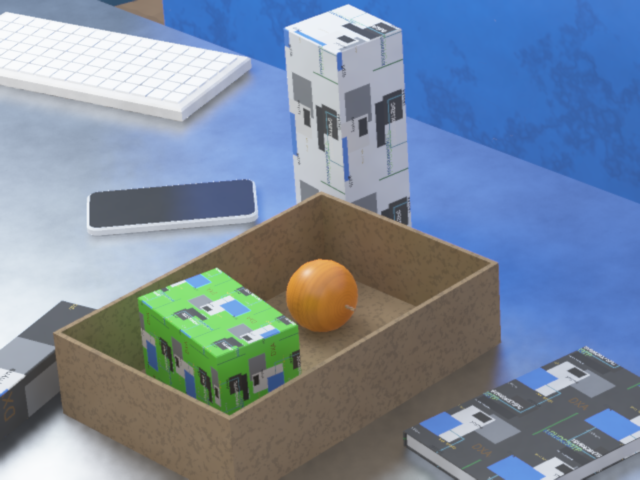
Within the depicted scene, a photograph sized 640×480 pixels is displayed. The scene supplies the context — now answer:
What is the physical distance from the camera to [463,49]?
8.907 feet

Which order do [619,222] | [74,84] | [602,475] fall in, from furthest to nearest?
[74,84], [619,222], [602,475]

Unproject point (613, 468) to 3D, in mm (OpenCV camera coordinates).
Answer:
(221, 172, 2004)

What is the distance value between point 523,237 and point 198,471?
451 millimetres

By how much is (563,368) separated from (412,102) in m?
0.75

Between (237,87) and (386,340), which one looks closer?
(386,340)

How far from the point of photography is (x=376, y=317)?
7.269 ft

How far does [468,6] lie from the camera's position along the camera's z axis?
2685 mm

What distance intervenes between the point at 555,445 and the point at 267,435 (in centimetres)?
21.8

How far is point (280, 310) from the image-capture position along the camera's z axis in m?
2.23

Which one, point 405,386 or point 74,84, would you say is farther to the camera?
point 74,84

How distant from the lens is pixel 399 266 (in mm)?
2222

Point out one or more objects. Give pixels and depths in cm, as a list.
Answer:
- box (349, 111): 224.2 cm

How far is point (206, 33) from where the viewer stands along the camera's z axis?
301.4 cm

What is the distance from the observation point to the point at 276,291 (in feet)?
7.40

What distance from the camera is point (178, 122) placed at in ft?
8.43

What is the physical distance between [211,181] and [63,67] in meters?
0.28

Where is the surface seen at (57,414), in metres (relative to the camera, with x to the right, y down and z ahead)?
(-0.209, 0.139, 2.119)
